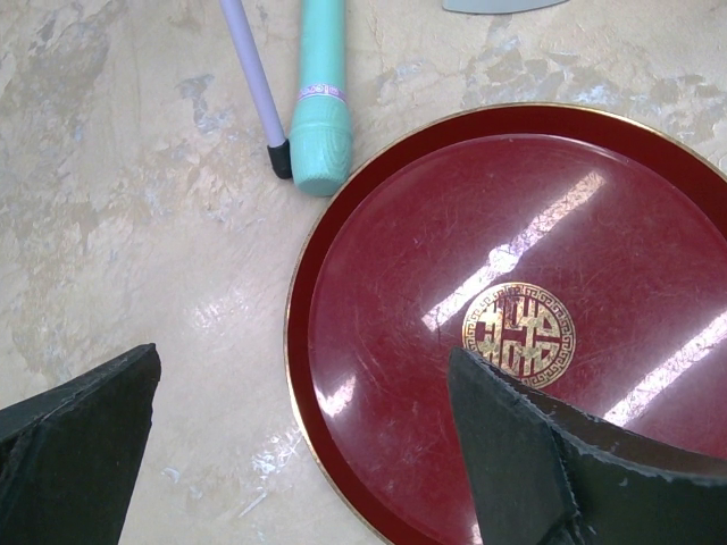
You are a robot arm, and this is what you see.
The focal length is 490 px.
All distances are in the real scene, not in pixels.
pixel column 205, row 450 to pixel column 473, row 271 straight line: 22.6 centimeters
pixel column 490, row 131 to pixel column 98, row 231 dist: 31.3 centimeters
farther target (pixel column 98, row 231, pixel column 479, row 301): pixel column 98, row 231
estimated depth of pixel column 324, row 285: 34.4 centimeters
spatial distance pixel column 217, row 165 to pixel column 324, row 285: 13.3 centimeters
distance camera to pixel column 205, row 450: 34.0 centimeters
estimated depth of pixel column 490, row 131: 34.5 centimeters
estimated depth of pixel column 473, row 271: 33.5 centimeters
